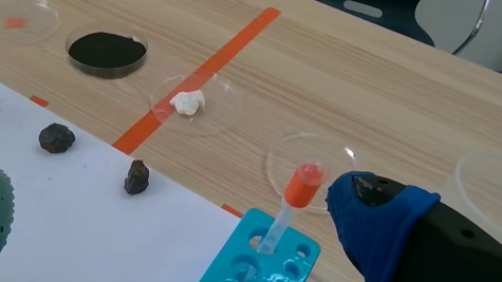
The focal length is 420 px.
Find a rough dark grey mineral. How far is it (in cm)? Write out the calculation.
Position in the image: (57, 137)
Endpoints: (45, 149), (67, 127)
Apparent span = √((67 - 45)² + (149 - 127)²) = 31 px
Actual span ≈ 2.6 cm
Depth = focal length × actual span / apparent span = 420 × 2.6 / 31 = 35.2 cm
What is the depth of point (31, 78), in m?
0.413
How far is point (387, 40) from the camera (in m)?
0.531
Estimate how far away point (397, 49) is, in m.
0.521
